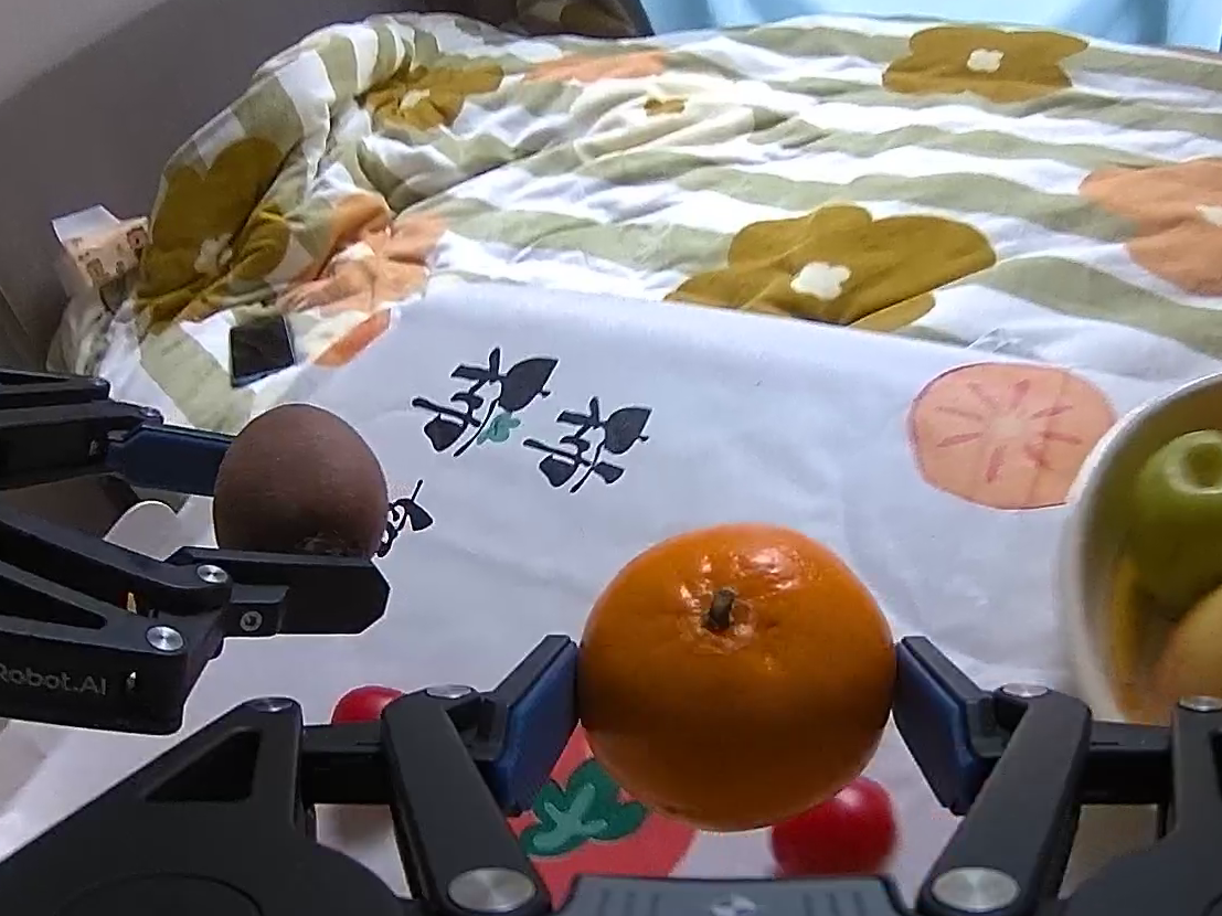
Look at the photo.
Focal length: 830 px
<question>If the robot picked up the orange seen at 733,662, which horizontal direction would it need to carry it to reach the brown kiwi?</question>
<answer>left</answer>
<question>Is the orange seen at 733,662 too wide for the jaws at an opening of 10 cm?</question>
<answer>no</answer>
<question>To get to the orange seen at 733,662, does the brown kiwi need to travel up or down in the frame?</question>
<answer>down</answer>
